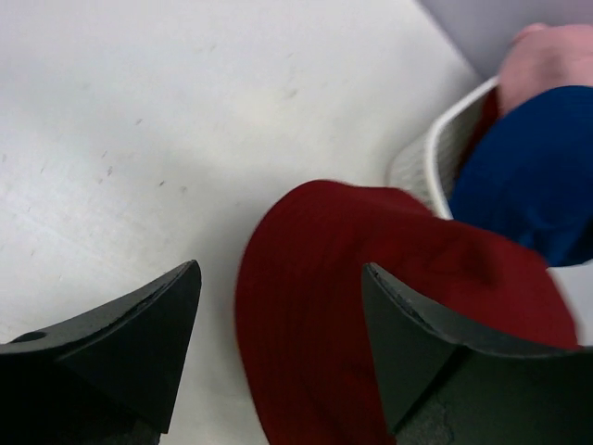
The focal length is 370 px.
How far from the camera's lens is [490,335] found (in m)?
0.076

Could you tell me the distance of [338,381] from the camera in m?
0.195

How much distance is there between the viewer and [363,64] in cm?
46.3

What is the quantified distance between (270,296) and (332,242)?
0.053 meters

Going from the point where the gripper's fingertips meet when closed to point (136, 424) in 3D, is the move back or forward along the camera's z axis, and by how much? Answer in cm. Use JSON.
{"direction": "back", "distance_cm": 5.8}

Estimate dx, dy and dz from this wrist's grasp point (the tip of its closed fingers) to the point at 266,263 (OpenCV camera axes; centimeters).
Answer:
(-1.4, 0.7, 9.1)

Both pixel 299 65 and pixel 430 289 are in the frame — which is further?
pixel 299 65

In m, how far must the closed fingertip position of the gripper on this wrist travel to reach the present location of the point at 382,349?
0.051

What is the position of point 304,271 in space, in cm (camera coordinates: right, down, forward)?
(0.6, 2.7, 22.6)

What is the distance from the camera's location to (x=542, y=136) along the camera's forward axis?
377 millimetres

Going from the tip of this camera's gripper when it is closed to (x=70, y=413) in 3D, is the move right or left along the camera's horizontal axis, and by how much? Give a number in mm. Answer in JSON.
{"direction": "left", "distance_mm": 36}

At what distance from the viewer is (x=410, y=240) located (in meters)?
0.200

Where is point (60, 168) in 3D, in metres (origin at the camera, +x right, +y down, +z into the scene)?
(-0.179, -0.045, 0.277)

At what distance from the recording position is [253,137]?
36.8 cm

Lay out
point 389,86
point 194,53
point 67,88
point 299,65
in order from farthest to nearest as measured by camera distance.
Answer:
point 389,86 → point 299,65 → point 194,53 → point 67,88

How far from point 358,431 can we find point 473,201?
1.019 ft

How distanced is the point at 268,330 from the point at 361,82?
1.141 ft

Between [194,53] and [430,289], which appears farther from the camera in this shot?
[194,53]

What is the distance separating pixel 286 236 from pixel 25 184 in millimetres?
197

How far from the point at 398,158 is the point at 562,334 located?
290 mm

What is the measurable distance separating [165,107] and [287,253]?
0.620ft

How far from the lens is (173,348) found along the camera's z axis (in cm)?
11.8

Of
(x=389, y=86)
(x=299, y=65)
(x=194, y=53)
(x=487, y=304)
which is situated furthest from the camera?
(x=389, y=86)

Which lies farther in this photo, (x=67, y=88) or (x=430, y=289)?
(x=67, y=88)

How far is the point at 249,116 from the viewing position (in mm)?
369

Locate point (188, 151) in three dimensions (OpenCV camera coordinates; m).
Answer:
(-0.096, -0.068, 0.331)

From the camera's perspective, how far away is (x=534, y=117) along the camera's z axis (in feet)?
1.275
